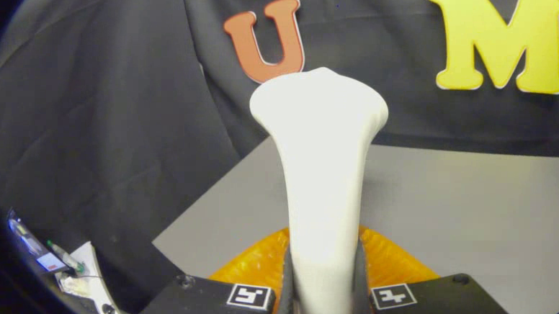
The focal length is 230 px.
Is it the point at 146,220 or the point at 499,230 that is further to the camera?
the point at 146,220

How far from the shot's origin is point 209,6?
64.6 cm

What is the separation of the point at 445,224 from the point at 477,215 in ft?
0.15

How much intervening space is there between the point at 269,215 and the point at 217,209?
87mm

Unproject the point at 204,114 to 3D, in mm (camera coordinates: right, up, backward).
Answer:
(-306, 184, -889)

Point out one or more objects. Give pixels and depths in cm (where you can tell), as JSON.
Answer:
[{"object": "white garment steamer", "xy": [320, 174]}, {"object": "grey worktop", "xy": [480, 210], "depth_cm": 19.0}]

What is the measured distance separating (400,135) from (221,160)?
0.72 meters

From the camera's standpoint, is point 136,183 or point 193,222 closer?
point 193,222

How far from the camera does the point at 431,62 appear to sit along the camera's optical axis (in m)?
0.42

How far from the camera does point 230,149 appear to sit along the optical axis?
39.88 inches

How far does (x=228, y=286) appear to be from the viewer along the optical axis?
73 mm

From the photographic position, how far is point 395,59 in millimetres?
474

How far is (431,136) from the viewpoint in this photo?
545 mm

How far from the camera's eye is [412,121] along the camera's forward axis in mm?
553

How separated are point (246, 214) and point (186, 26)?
2.693 ft

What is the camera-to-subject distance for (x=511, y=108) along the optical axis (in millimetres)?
343

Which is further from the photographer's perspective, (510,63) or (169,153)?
(169,153)

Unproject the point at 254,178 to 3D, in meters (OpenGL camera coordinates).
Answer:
(-0.042, -0.040, -0.382)
